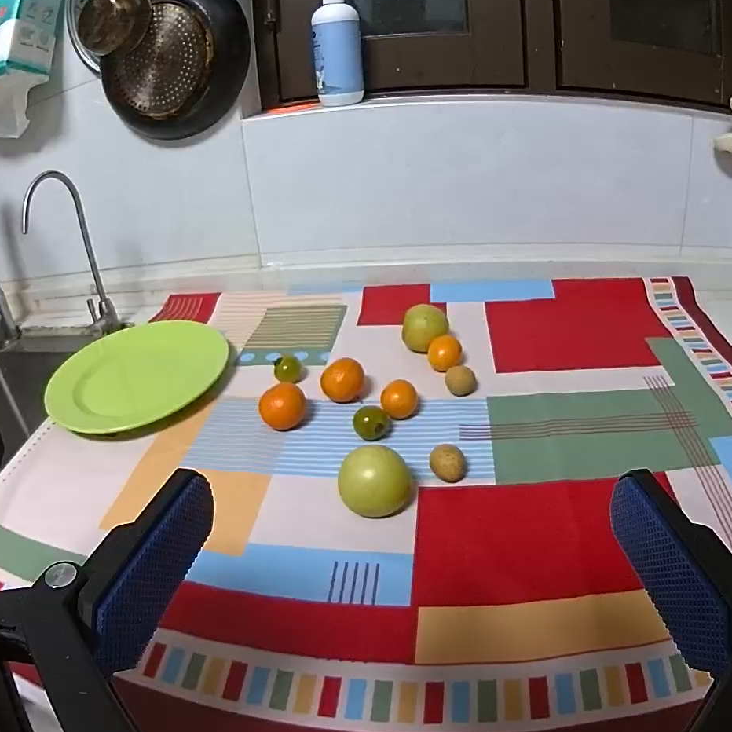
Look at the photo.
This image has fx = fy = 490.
Quick check: width of the large green fruit at (376, 487)? (in inches)

about 1.9 in

Give an estimate of the distance between the lime-green plate at (140, 374) and the orange at (280, 405). (in inches)

about 8.5 in

Of the large yellow-green fruit at (425, 323) and the orange at (280, 405), which has the smaller depth?

the orange

Compare the depth of the large green fruit at (376, 487) and the lime-green plate. Which is farther?

the lime-green plate

